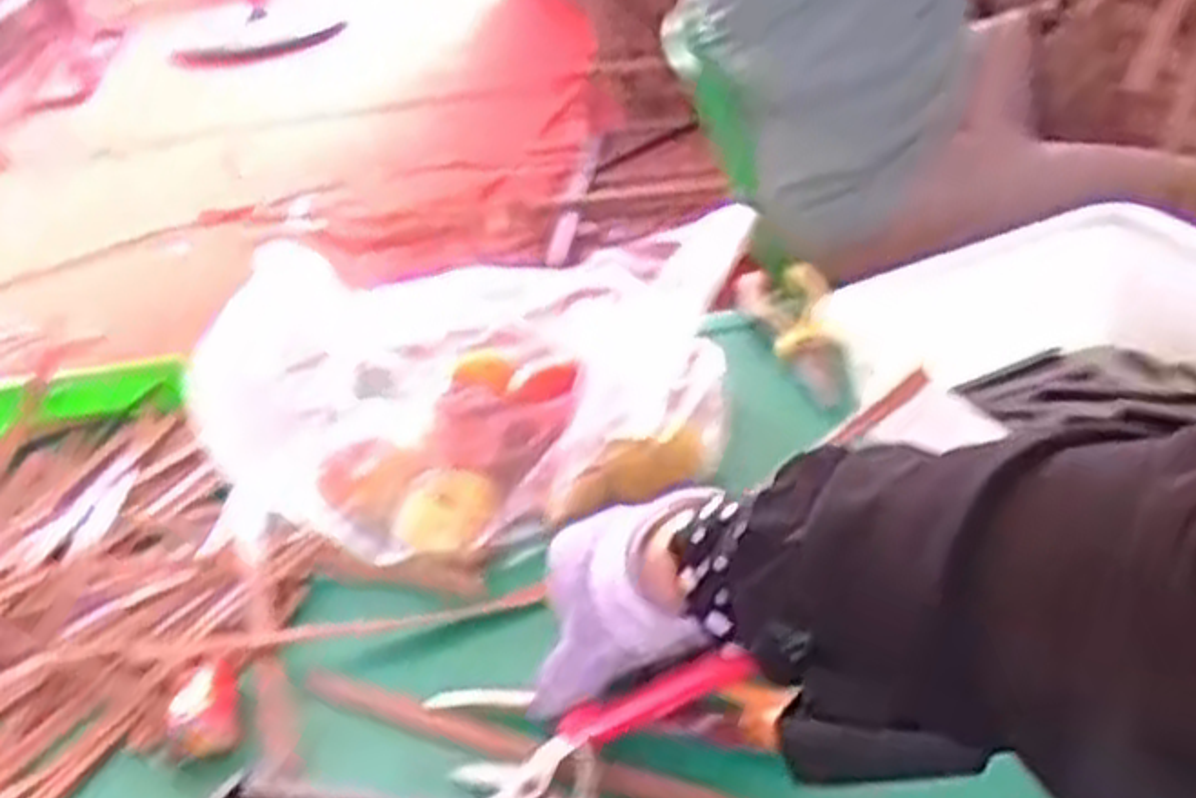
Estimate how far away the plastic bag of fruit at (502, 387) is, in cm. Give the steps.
Opposite edges: (187, 412), (724, 376)
Physical span ≈ 28.4 cm
Span in the image = √((724 - 187)² + (412 - 376)²) = 538 px
Focal length ≈ 1350 px
Distance = focal length × physical span / span in the image = 1350 × 28.4 / 538 = 71.3 cm
